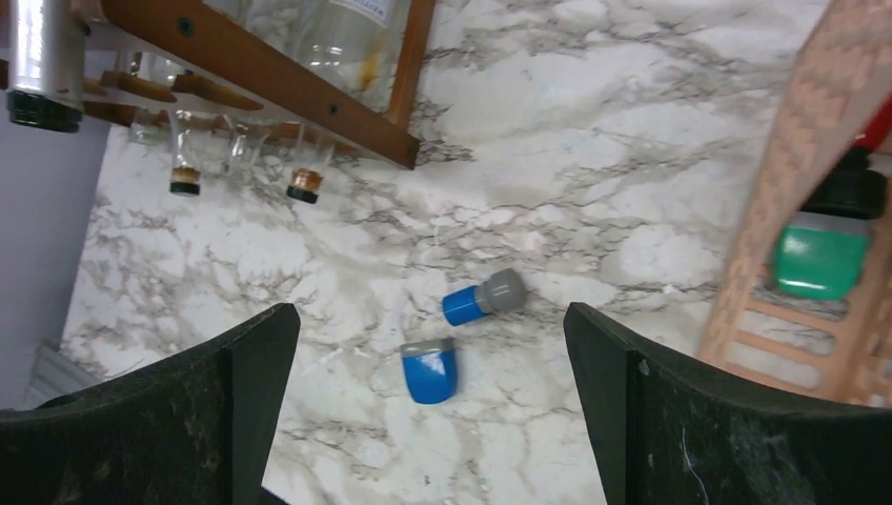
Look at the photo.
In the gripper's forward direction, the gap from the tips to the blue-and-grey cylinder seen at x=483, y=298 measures 125 millimetres.
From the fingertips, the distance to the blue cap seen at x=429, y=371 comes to 245 millimetres.
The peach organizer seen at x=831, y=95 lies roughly 195 millimetres from the fingertips.
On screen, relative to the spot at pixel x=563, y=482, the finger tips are higher.
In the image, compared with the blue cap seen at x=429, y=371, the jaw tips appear higher.
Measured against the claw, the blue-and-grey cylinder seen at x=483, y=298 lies right.
